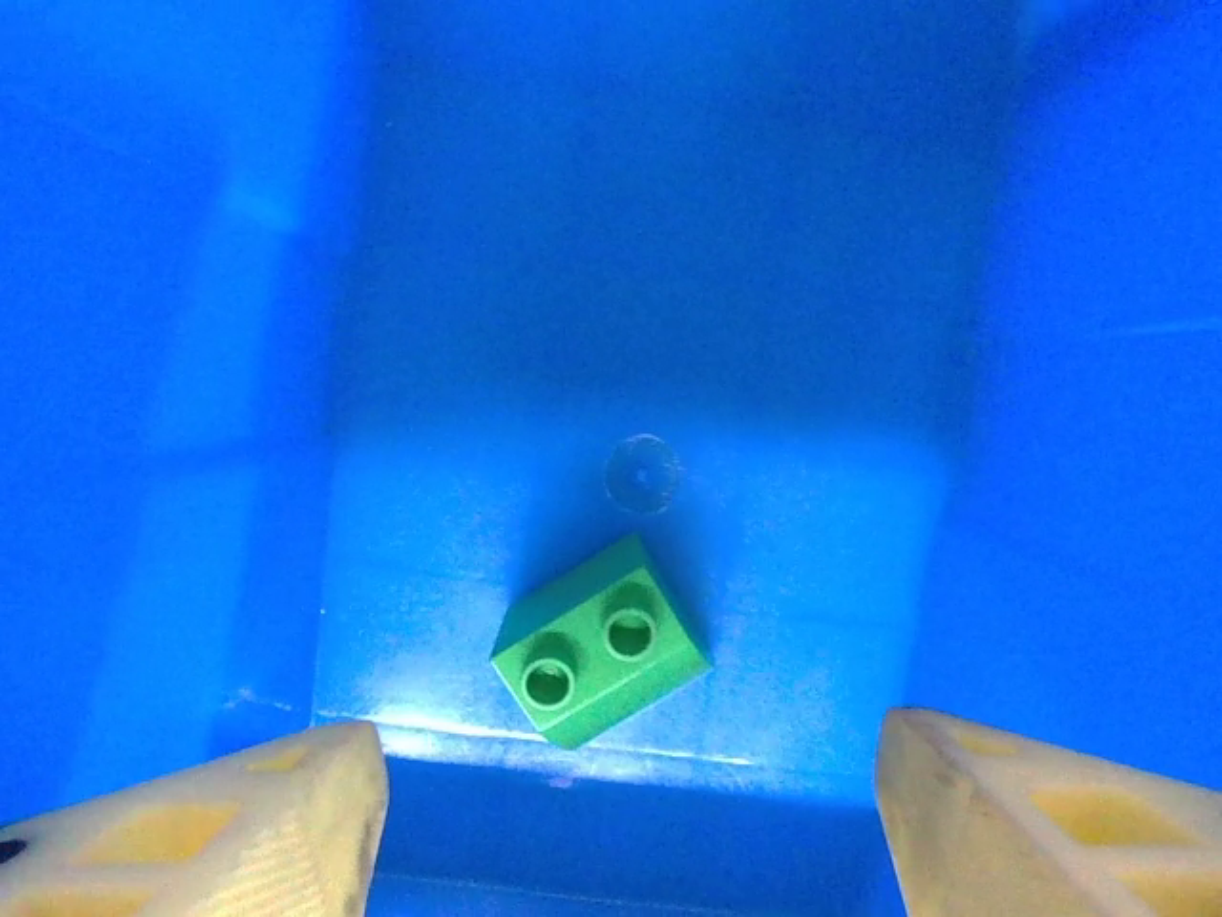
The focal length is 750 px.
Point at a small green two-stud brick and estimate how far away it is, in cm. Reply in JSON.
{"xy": [602, 663], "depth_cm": 12.7}
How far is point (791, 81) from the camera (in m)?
0.14
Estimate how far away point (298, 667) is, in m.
0.15
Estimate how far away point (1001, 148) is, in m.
0.15
